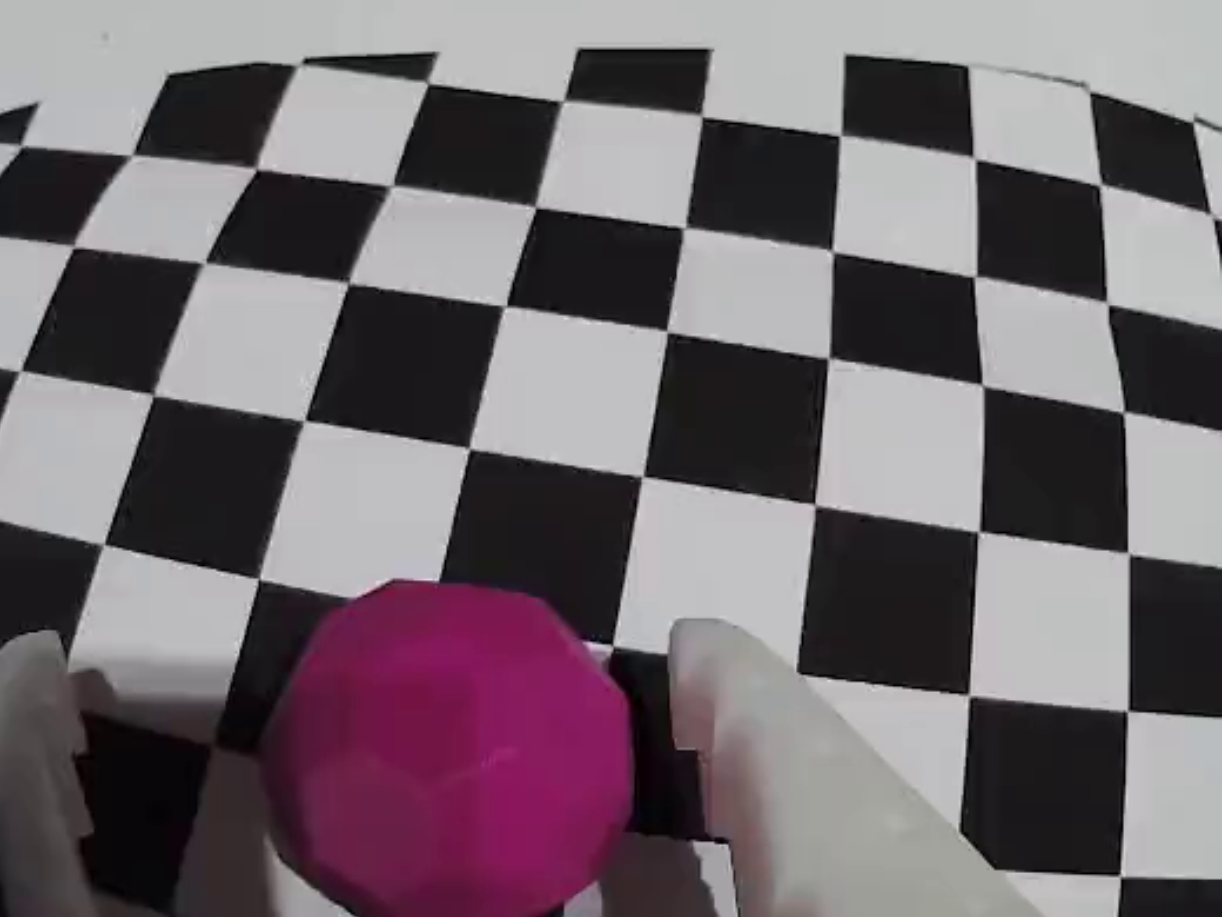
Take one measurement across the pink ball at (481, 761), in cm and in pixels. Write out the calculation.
True span ≈ 3.3 cm
Opposite edges: (262, 761), (633, 761)
Apparent span = 633 - 262 = 371 px
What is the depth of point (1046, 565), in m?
0.141
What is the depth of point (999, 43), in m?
0.186
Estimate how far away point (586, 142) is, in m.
0.175
